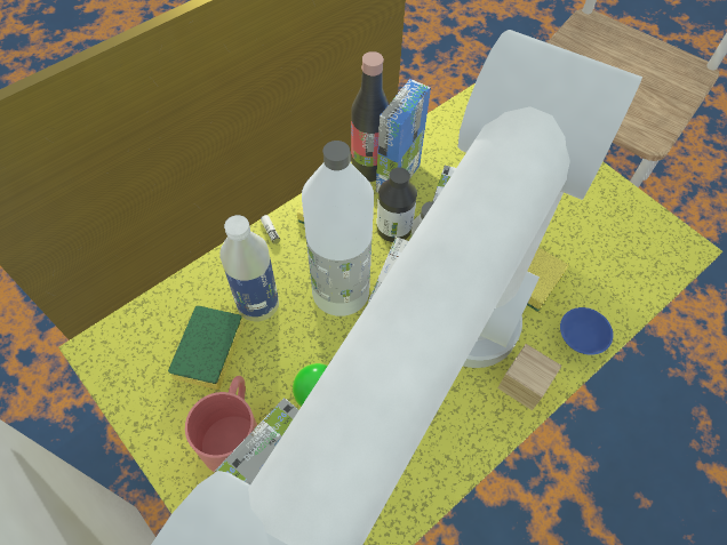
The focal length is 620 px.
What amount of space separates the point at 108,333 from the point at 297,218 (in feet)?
1.11

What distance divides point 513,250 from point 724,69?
96.53 inches

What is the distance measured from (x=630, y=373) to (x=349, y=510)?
157.5 cm

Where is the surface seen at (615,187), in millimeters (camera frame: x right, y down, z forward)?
(435, -146, 1076)

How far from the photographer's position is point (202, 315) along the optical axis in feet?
2.95

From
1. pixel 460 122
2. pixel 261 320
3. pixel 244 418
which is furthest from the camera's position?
pixel 460 122

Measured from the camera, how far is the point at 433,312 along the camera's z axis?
0.41 m

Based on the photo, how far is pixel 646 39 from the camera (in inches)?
69.82

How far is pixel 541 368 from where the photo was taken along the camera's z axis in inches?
32.91

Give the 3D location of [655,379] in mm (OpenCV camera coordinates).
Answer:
(819, 301, 1724)

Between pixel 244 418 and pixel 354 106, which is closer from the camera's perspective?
pixel 244 418

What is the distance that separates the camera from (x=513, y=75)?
48.7 cm

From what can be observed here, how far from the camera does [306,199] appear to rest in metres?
0.75

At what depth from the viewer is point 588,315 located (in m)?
0.93

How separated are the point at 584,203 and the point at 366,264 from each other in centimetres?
43.8

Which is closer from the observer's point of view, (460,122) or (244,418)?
(244,418)

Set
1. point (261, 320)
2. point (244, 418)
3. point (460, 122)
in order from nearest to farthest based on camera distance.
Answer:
point (244, 418) → point (261, 320) → point (460, 122)

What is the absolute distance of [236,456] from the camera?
65.8cm

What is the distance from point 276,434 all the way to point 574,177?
40.4cm

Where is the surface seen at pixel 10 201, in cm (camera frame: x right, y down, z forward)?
(-55.5, -11.1, 99.1)

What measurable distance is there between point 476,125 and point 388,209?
1.437ft

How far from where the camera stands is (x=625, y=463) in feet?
5.25
